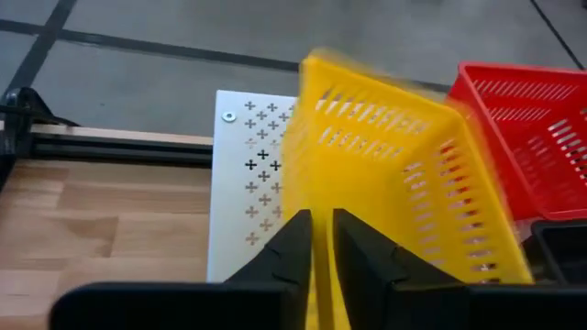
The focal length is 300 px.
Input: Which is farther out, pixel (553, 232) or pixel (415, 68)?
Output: pixel (415, 68)
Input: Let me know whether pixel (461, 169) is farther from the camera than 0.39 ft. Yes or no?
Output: yes
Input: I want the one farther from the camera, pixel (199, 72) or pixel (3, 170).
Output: pixel (199, 72)
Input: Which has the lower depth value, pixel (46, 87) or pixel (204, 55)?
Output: pixel (46, 87)
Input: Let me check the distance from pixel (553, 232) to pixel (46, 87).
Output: 5.5 ft
